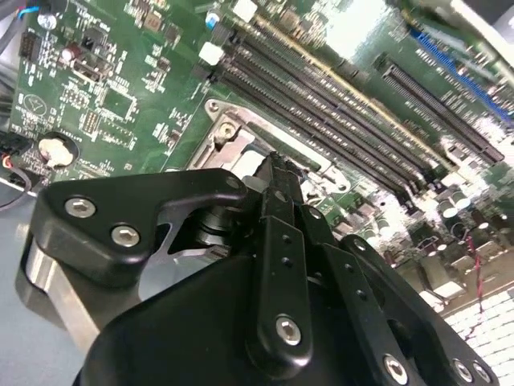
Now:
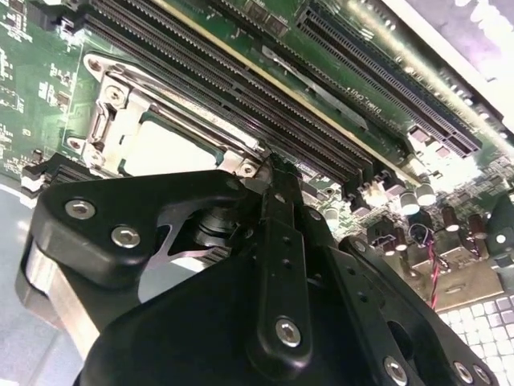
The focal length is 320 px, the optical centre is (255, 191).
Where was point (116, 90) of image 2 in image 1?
[229, 126]
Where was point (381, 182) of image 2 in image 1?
[434, 189]
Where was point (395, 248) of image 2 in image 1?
[437, 248]
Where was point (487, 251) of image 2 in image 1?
[510, 243]
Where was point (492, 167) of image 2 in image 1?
[509, 175]
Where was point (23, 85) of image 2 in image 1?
[142, 126]
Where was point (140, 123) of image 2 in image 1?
[242, 153]
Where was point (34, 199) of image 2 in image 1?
hidden
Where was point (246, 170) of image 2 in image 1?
[322, 188]
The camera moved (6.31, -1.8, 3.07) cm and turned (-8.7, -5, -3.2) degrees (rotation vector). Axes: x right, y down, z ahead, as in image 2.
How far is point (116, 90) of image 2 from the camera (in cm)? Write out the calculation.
Match in image 1: (229, 126)
Lens distortion: small
Without the rotation = (229, 126) rotated by (8.7, 5, 3.2) degrees = (262, 73)
Shift in x = 262 - 116 = 146 px
Pixels from centre = 262 - 255 = 7 px
Depth = (focal length * move right - pixels from centre * move ahead) / shift = (320 * 6.31 - 7 * 3.07) / 146 = (2019.2 - 21.49) / 146 = 1997.71 / 146 = 13.7 cm
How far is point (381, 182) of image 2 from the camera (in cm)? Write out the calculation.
Match in image 1: (434, 189)
Lens distortion: small
Without the rotation = (434, 189) rotated by (8.7, 5, 3.2) degrees = (476, 150)
Shift in x = 476 - 381 = 95 px
Pixels from centre = 476 - 255 = 221 px
Depth = (focal length * move right - pixels from centre * move ahead) / shift = (320 * 6.31 - 221 * 3.07) / 95 = (2019.2 - 678.47) / 95 = 1340.73 / 95 = 14.1 cm
